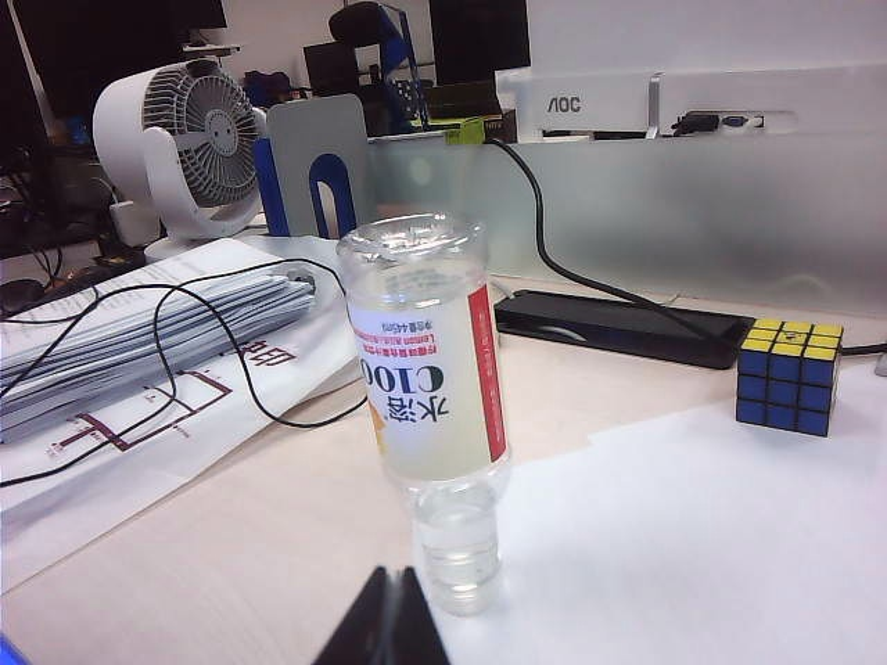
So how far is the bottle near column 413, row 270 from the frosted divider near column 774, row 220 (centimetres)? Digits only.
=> 48.5
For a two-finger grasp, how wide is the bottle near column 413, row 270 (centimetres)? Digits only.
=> 5.7
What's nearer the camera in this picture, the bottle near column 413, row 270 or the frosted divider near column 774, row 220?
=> bottle
